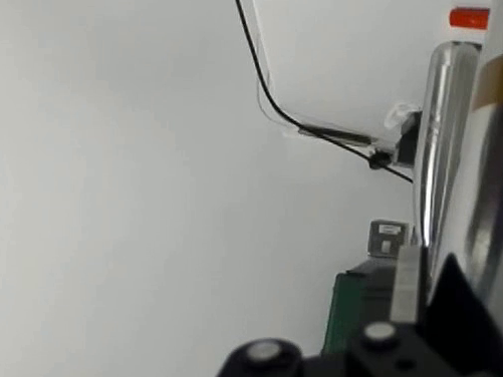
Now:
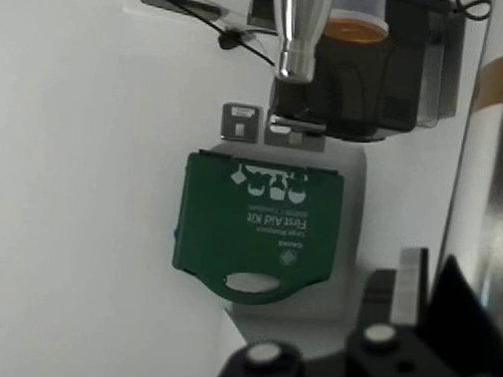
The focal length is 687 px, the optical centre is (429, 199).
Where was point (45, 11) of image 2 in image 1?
[214, 143]
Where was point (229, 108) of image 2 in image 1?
[376, 226]
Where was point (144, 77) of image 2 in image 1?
[298, 200]
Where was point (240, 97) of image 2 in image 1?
[387, 215]
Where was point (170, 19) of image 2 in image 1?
[323, 148]
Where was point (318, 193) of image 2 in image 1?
hidden
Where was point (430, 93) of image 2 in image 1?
out of view
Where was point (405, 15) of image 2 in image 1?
out of view
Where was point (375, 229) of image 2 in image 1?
out of view
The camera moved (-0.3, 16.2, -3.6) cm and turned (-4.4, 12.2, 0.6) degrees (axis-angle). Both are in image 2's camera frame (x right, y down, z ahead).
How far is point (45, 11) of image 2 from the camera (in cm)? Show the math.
In image 1: (214, 143)
Lens distortion: small
Corrected for the turn = (214, 143) rotated by (4.4, -12.2, -0.6) degrees = (35, 84)
Disparity in y = 84 - 11 = 73 px
Pixels from centre = 84 - 199 = -115 px
Depth = (focal length * move down - pixels from centre * move ahead) / disparity = (687 * 16.2 - (-115) * (-3.6)) / 73 = (11129.4 - 414) / 73 = 10715.4 / 73 = 146.8 cm
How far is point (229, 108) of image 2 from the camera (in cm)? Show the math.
In image 1: (376, 226)
Lens distortion: small
Corrected for the turn = (376, 226) rotated by (4.4, -12.2, -0.6) degrees = (224, 174)
Disparity in y = 174 - 108 = 66 px
Pixels from centre = 174 - 199 = -25 px
Depth = (focal length * move down - pixels from centre * move ahead) / disparity = (687 * 16.2 - (-25) * (-3.6)) / 66 = (11129.4 - 90) / 66 = 11039.4 / 66 = 167.3 cm
